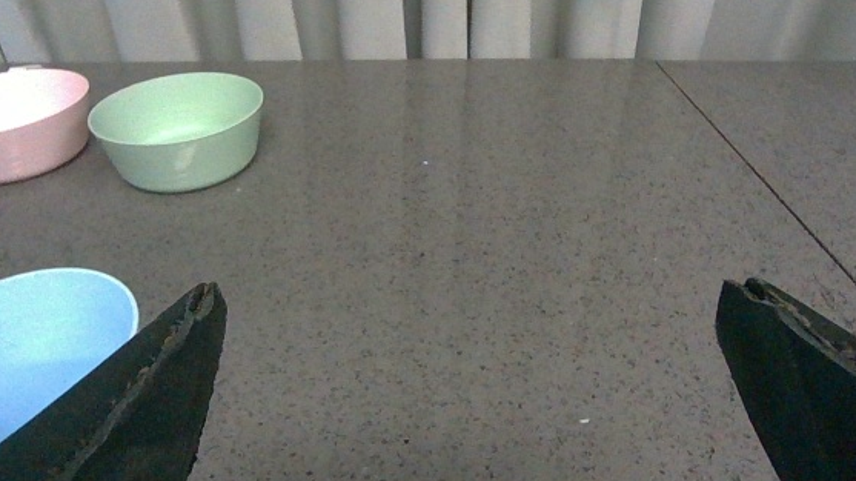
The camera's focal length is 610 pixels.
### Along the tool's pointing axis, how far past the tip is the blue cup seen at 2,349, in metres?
0.080 meters along the approach axis.

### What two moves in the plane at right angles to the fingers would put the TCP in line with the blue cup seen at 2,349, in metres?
About 0.155 meters left and 0.101 meters down.

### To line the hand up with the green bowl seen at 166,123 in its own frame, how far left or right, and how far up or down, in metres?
It's 0.197 meters left and 0.148 meters down in the gripper's frame.

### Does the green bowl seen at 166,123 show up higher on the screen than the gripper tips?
Yes.

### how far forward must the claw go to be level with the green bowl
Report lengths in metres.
I'd say 0.354 meters.

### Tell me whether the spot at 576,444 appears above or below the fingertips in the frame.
In the frame, the spot at 576,444 is below the fingertips.

